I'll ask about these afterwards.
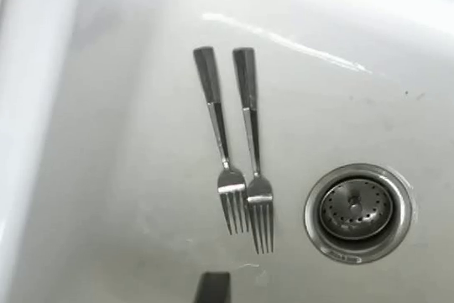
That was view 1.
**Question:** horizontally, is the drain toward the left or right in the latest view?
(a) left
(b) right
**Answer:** b

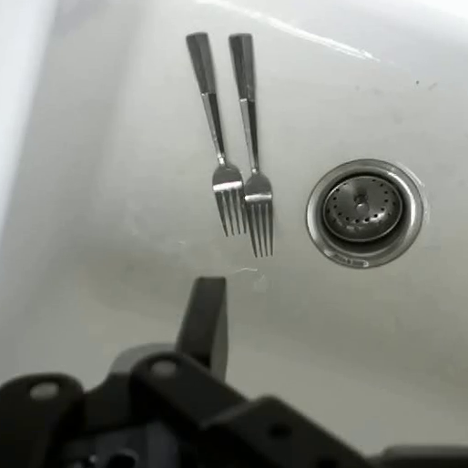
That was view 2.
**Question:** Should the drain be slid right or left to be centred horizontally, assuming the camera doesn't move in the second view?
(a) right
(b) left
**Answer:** b

